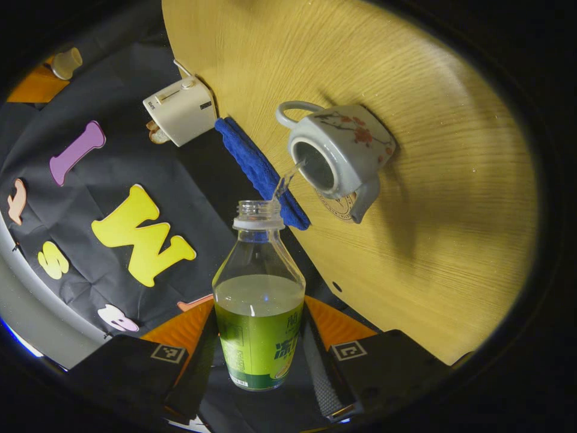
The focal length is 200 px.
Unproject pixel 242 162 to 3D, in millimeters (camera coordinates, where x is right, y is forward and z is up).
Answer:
(-113, 462, 159)

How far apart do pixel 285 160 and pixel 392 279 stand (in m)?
0.29

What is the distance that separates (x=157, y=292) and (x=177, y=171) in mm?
534

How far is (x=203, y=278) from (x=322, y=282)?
18.71 inches

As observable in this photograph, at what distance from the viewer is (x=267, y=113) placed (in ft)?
0.82

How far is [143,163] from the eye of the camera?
18.73 inches

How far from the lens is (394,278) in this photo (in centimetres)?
25.9

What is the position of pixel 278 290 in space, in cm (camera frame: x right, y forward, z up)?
(-0.4, 9.4, -4.4)

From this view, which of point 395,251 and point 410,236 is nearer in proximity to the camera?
point 410,236

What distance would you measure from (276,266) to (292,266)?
0.47 inches

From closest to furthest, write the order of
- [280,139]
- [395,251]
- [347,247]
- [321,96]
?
1. [321,96]
2. [395,251]
3. [280,139]
4. [347,247]

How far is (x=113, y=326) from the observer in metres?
0.50

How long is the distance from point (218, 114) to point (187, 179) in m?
0.26

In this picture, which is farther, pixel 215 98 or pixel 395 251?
pixel 215 98

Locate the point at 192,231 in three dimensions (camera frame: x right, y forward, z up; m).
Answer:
(-0.312, 0.572, -0.057)

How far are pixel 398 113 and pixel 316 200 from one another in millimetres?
248

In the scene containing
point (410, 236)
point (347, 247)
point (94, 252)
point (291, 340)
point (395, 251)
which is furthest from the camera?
point (94, 252)

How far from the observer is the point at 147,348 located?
46 millimetres

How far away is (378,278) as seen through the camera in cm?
31.2

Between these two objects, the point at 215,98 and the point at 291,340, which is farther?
the point at 215,98

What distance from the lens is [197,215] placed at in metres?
0.57

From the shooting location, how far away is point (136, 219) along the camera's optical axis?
49.6cm

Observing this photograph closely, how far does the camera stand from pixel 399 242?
204mm
